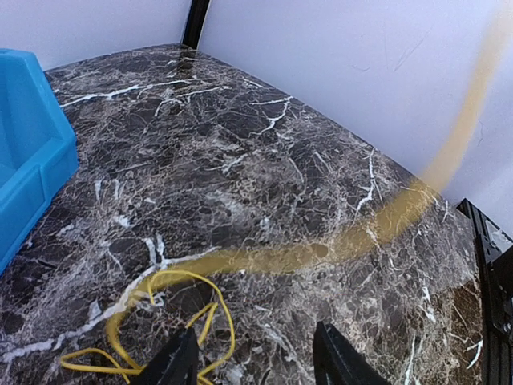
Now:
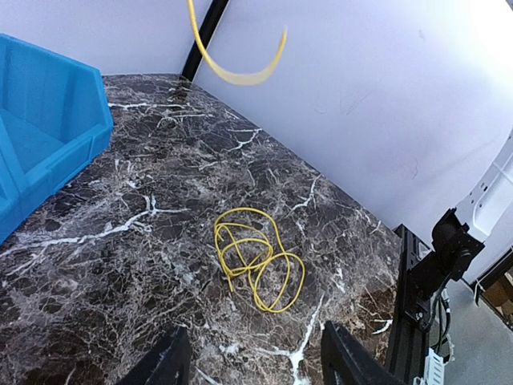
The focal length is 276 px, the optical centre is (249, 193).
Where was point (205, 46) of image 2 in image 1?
[206, 5]
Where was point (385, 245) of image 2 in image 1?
[459, 233]
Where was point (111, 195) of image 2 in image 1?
[92, 249]
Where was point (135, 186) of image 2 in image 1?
[128, 224]
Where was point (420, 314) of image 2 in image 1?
[508, 325]
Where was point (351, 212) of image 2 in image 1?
[418, 196]
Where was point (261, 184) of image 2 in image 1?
[312, 179]
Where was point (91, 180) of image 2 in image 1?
[61, 228]
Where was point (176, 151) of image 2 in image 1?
[186, 148]
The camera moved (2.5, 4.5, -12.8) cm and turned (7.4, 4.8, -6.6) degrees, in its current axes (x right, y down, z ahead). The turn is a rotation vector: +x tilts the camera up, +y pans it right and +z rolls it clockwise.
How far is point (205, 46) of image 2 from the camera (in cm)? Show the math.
Match in image 1: (206, 5)
Lens distortion: too large to triangulate
Depth by eye ≈ 71.7 cm
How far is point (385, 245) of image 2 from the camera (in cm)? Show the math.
Match in image 1: (459, 233)
Lens distortion: too large to triangulate
Depth by eye ≈ 48.4 cm
